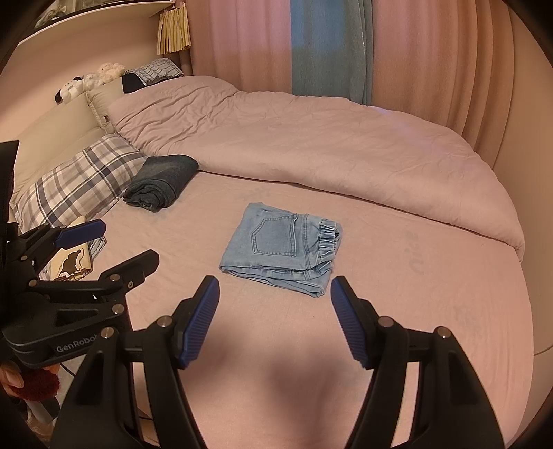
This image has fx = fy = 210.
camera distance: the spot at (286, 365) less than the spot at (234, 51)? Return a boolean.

true

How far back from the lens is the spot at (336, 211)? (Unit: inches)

Estimated at 21in.

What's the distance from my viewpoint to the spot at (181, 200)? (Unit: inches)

Approximately 24in.

